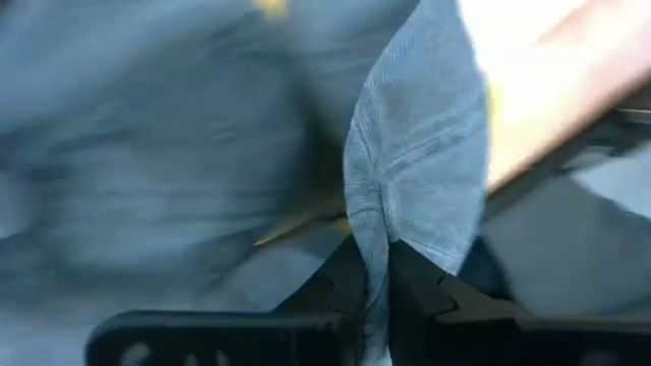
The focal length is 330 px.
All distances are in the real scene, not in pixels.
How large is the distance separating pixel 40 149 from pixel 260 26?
17.5cm

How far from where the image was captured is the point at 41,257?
0.773 ft

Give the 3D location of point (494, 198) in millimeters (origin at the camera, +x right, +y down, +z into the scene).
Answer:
(161, 12, 317)

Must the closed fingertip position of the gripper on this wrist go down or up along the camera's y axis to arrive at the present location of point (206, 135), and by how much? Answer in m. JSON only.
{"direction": "up", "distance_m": 0.057}

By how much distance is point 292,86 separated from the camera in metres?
0.25

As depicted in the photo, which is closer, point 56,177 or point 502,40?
point 56,177

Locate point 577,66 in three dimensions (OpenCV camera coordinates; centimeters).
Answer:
(23.3, -11.2, 30.5)

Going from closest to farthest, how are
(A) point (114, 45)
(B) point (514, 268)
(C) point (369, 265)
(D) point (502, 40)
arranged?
(C) point (369, 265) < (A) point (114, 45) < (D) point (502, 40) < (B) point (514, 268)

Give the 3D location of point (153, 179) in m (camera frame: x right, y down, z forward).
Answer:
(-0.132, -0.005, 0.246)

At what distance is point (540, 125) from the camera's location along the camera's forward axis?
1.022ft

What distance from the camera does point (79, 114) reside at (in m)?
0.22

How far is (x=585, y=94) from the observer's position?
12.37 inches

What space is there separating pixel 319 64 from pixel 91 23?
152 millimetres

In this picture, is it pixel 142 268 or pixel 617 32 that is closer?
pixel 142 268

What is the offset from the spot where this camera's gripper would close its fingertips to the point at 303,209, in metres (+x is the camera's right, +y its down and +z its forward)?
(-0.031, 0.000, 0.164)

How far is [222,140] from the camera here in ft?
0.82

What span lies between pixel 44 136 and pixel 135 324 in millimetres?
261

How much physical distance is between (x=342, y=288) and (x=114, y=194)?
0.792 feet

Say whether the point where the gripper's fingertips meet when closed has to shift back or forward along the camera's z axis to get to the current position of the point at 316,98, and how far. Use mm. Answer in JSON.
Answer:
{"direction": "forward", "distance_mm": 147}

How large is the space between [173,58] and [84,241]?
0.491 ft

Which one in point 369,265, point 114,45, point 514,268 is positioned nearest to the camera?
point 369,265

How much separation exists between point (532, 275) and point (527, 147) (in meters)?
0.14

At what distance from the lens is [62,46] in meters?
0.21

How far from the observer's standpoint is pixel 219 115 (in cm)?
24.7

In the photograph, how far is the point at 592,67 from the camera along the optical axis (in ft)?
1.01

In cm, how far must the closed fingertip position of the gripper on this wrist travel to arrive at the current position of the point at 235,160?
17.2

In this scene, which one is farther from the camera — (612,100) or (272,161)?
(612,100)
